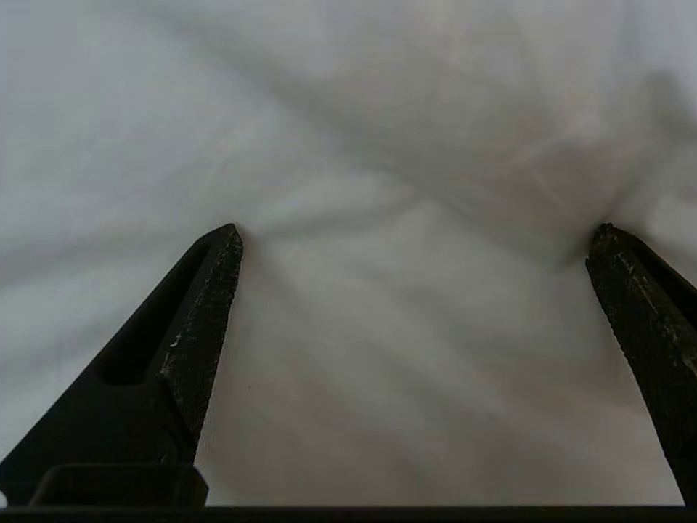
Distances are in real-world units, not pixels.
Q: distance between the spot at [49, 94] and the spot at [194, 196]? -> around 4.6 cm
What's the camera's distance to the spot at [117, 162]? -> around 13.9 cm
What's the depth to the spot at [128, 224]? -> around 14.2 cm
Has the spot at [284, 237] got more than 24 cm of space between it and the camera? -> no
What's the depth of the spot at [194, 196] in this frame? -> around 13.9 cm
Checking: how far is the spot at [110, 402] from the spot at [284, 237]? -> around 6.9 cm
I want the one farther from the camera, the spot at [594, 210] or the spot at [110, 402]. -> the spot at [594, 210]
